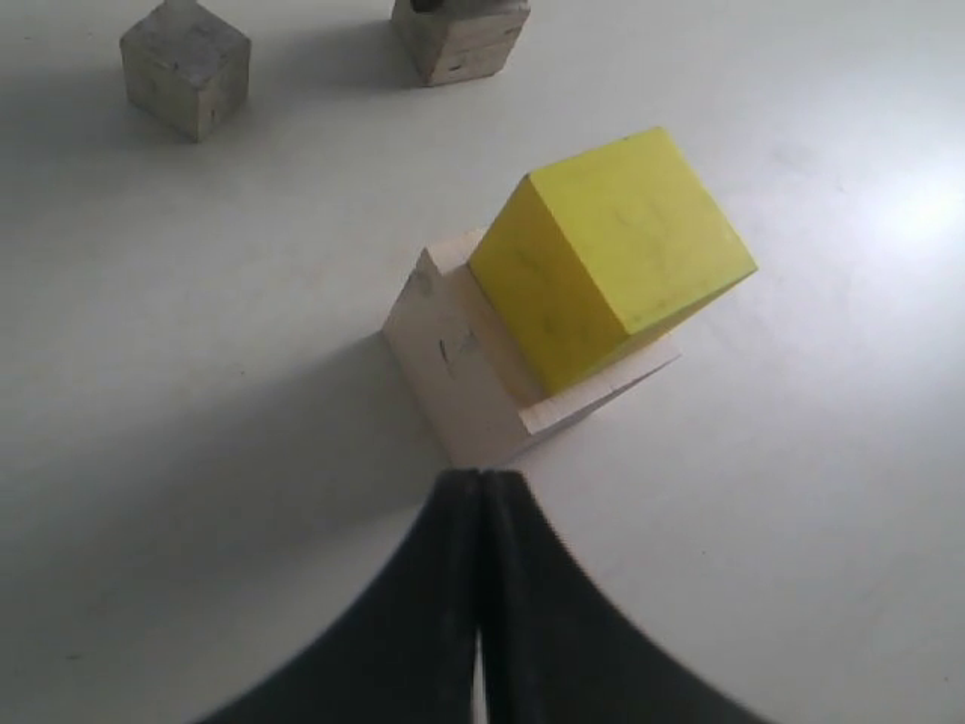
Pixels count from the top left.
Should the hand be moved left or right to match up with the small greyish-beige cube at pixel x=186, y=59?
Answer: I'd say left.
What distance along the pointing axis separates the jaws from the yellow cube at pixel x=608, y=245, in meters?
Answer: Estimated 0.123 meters.
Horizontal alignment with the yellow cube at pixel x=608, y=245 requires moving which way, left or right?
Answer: Pretty sure it's right.
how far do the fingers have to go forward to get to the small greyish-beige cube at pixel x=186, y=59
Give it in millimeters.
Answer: That'd be 244 millimeters.
